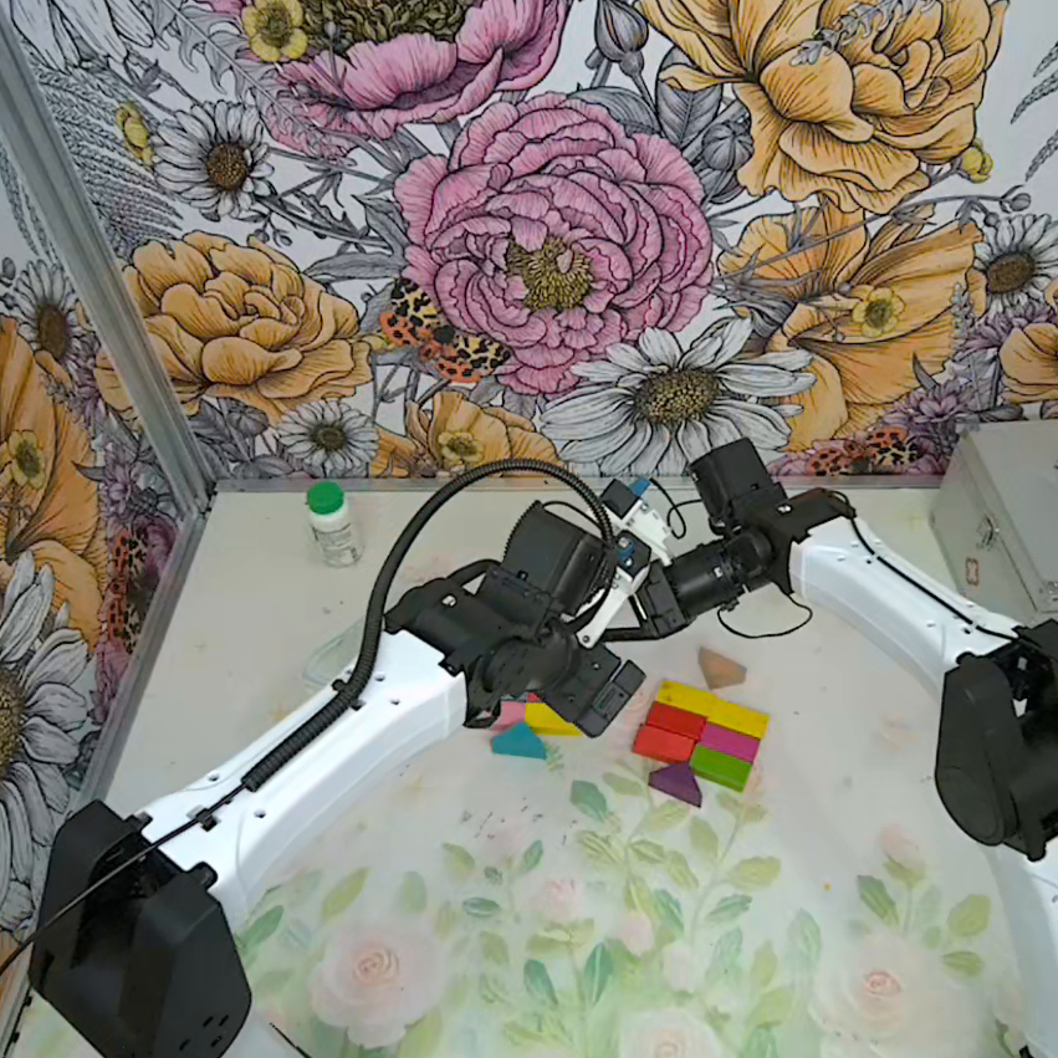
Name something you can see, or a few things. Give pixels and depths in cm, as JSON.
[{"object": "teal block", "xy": [521, 740], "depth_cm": 98.0}, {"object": "magenta block", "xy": [720, 737], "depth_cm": 99.3}, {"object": "green block", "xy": [708, 763], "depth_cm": 97.8}, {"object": "yellow block long", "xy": [721, 713], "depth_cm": 101.3}, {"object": "natural wood triangle block", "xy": [720, 671], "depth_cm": 103.8}, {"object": "red block", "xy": [649, 740], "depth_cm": 98.4}]
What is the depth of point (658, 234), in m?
1.01
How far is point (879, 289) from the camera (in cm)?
106.0
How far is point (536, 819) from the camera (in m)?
0.94
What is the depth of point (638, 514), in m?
0.85
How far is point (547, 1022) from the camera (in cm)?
82.2
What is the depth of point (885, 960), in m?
0.86
